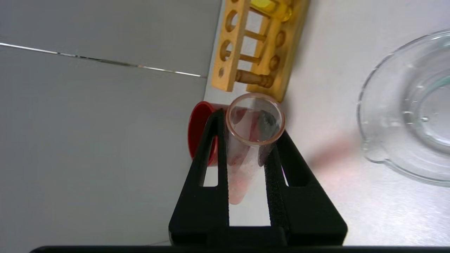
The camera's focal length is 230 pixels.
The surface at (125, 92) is 6.0 inches above the table.
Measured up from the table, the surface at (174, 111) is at 2.2 inches.
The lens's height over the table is 8.6 inches.
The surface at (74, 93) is 9.0 inches above the table.
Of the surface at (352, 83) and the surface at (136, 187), the surface at (136, 187) is higher.
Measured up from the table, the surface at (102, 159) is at 7.2 inches.
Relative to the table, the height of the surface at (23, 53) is 11.4 inches.
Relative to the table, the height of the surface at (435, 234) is 0.0 inches.
